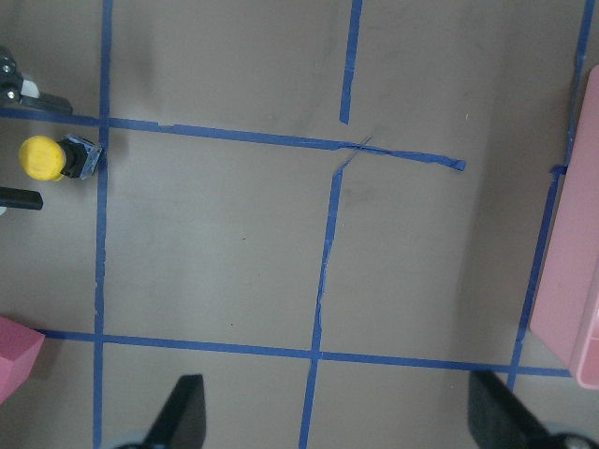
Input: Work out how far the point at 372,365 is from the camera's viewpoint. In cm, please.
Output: 50.0
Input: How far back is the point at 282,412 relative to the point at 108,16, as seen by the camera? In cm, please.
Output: 8.8
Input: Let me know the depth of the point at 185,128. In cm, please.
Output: 44.3
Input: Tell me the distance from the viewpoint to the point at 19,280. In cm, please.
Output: 47.0
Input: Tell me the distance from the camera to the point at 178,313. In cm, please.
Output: 48.1
